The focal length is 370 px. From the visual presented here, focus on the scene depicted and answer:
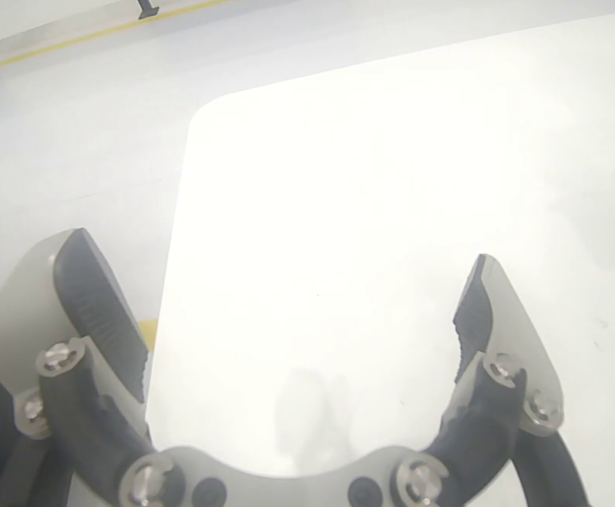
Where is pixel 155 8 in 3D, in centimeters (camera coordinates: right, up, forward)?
(-113.7, 183.4, 260.2)

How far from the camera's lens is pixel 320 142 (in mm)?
378

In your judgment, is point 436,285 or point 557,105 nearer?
point 436,285

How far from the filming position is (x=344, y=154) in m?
0.363

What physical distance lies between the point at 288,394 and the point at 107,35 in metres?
3.221

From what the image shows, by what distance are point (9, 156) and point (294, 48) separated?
1668 millimetres

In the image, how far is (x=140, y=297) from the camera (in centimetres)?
123.2

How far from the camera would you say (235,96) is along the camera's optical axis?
0.455 meters

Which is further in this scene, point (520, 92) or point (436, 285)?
point (520, 92)

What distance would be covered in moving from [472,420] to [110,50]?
3.058m

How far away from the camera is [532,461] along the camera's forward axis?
0.257 ft

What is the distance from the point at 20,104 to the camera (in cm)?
222.6

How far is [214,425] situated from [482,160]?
0.303 meters

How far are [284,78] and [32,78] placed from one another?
193.8 cm

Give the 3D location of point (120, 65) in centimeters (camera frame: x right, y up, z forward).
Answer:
(-118.7, 119.2, 222.8)

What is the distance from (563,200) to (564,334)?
11.3 cm

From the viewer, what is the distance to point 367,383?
0.791ft

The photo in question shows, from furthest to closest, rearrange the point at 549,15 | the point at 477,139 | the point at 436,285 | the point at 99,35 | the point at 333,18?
the point at 99,35
the point at 333,18
the point at 549,15
the point at 477,139
the point at 436,285

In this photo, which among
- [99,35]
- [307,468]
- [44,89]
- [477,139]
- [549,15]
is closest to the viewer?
[307,468]

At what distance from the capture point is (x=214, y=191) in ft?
1.209

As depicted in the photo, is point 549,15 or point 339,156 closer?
point 339,156

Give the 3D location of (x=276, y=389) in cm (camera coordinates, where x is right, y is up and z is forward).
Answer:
(-2.1, -9.1, 25.0)

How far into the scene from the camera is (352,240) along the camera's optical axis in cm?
30.5
